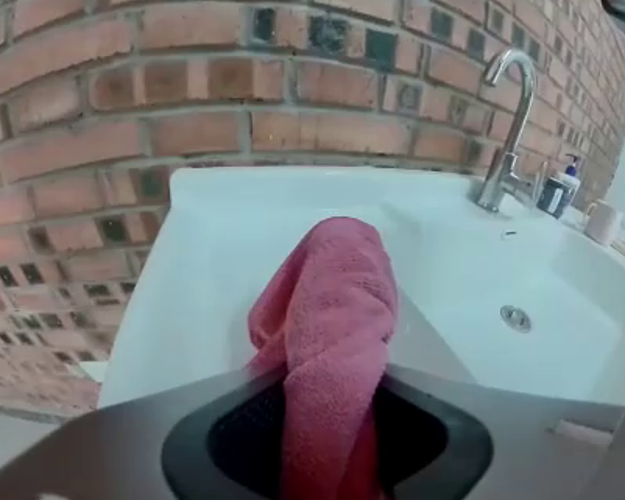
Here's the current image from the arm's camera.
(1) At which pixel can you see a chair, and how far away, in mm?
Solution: I can't see the chair here.
